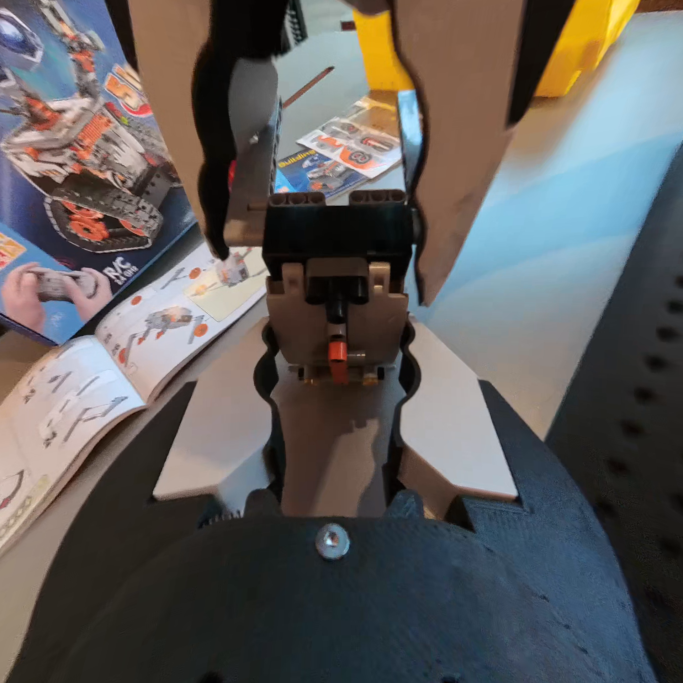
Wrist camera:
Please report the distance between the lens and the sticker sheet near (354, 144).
About 36.8 centimeters.

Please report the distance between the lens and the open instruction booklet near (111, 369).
About 25.7 centimeters.

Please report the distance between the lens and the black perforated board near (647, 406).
About 14.8 centimeters.

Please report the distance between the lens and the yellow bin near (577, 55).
About 29.0 centimeters.

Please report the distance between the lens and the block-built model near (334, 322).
About 10.9 centimeters.

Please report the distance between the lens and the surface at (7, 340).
About 32.1 centimeters.

